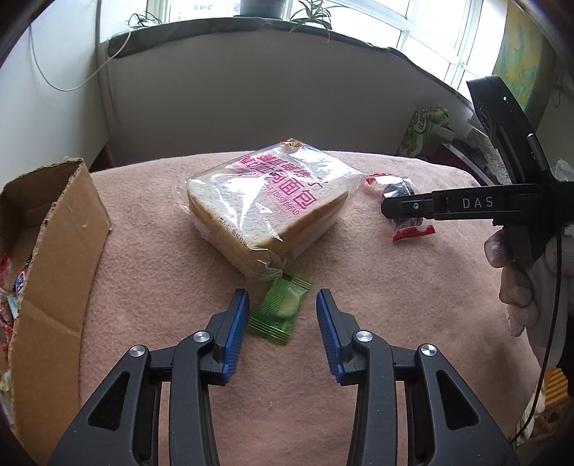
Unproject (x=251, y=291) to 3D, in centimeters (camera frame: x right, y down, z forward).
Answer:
(-1.9, 3.3, 13.2)

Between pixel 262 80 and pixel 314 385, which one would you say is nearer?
pixel 314 385

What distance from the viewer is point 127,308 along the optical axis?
0.358ft

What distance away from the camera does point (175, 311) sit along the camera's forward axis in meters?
0.116

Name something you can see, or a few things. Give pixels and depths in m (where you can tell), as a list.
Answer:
- window ledge (269,24)
- torn brown cardboard box (60,244)
- table (358,272): 0.153 m

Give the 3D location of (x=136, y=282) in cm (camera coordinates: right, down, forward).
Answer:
(-9.7, 2.9, 12.1)

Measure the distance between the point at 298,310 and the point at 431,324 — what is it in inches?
4.18

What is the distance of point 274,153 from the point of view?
0.173m

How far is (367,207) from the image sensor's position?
20.0 centimetres

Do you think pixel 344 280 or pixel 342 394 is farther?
pixel 344 280

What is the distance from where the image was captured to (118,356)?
0.089 meters

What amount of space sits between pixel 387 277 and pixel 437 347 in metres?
0.071

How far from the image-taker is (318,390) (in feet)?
0.327

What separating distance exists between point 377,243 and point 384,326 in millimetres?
72

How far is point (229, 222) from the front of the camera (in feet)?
0.388

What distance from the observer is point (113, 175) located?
0.177m

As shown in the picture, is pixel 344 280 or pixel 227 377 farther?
pixel 344 280

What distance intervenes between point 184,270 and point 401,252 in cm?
17.3
